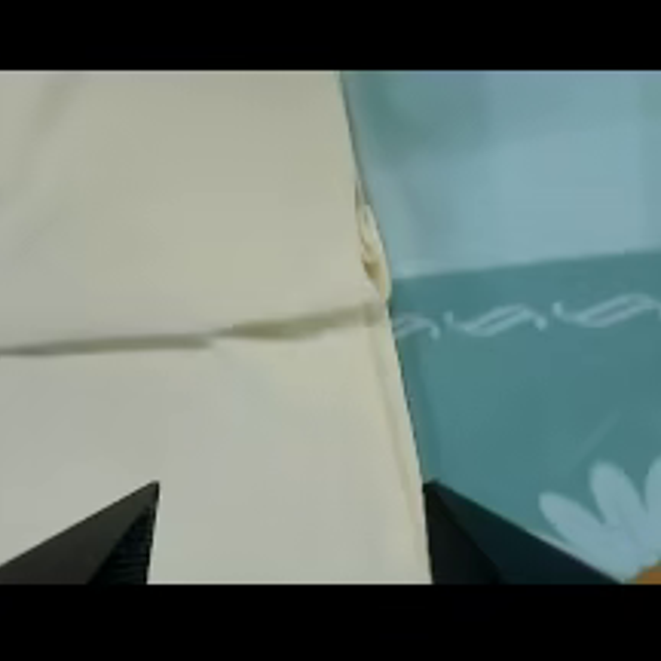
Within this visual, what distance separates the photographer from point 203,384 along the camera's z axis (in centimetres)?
31.2

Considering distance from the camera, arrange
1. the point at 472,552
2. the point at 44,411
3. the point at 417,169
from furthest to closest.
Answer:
the point at 44,411
the point at 417,169
the point at 472,552

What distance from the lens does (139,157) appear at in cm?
28.2

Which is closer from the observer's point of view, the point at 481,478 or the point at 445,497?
the point at 445,497

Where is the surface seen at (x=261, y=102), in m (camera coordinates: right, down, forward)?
(-0.025, -0.081, 0.253)

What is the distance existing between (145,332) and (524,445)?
0.170 m

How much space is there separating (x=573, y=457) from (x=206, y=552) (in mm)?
183

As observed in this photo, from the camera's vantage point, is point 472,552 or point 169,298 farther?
point 169,298

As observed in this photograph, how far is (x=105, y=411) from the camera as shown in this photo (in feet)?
1.121

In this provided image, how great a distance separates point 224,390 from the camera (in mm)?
308

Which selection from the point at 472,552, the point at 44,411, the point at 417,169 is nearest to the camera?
the point at 472,552

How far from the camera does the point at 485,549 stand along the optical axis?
15.3cm

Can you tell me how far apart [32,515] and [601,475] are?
0.951 ft

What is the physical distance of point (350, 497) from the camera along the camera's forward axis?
0.296 metres

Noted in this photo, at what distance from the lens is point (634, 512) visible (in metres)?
0.247

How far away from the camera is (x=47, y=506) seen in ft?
1.206

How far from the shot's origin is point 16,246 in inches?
12.91

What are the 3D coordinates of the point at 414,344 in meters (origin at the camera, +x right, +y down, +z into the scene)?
(0.031, 0.005, 0.262)

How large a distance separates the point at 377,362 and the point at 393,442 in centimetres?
3.4

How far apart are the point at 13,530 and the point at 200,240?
0.697ft

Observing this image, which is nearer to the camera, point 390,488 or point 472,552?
point 472,552

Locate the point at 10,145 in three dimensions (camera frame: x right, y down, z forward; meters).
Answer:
(-0.141, -0.082, 0.306)

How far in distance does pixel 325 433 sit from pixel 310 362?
32mm
